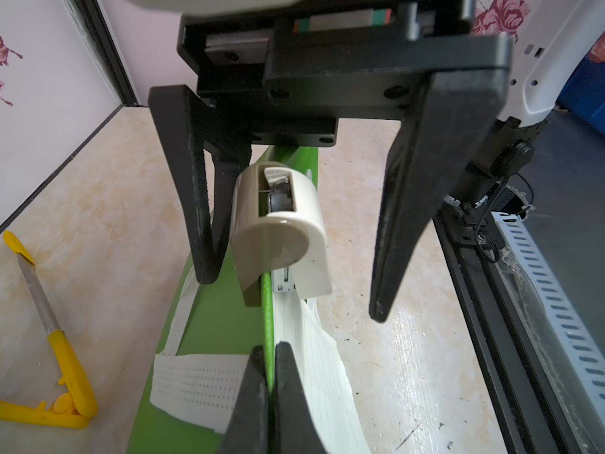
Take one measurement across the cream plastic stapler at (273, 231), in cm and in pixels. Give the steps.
Actual span ≈ 3.3 cm
Edge pixels: (230, 237), (324, 224)
Apparent span = √((324 − 230)² + (237 − 224)²) = 95 px
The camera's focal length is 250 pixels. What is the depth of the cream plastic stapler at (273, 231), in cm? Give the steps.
Distance from the camera = focal length × actual span ÷ apparent span = 250 × 3.3 ÷ 95 = 8.7 cm
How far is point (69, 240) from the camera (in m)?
0.415
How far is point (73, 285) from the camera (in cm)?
36.4
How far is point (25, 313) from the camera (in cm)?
34.0
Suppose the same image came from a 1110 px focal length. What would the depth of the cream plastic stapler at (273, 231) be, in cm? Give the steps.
Distance from the camera = focal length × actual span ÷ apparent span = 1110 × 3.3 ÷ 95 = 38.6 cm
